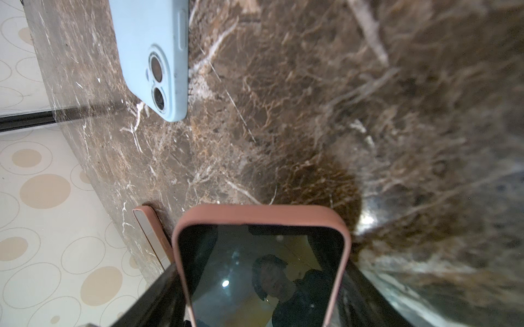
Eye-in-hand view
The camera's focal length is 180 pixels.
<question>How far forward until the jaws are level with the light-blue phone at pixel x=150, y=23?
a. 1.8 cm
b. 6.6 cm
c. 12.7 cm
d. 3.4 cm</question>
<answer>b. 6.6 cm</answer>
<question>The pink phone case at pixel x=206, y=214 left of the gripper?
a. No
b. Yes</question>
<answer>b. Yes</answer>
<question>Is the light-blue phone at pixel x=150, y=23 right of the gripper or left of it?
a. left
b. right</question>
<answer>a. left</answer>
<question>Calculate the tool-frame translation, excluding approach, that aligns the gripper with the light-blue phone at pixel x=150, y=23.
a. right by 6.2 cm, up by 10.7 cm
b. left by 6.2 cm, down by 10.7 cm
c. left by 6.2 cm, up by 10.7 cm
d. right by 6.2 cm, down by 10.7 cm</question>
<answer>c. left by 6.2 cm, up by 10.7 cm</answer>
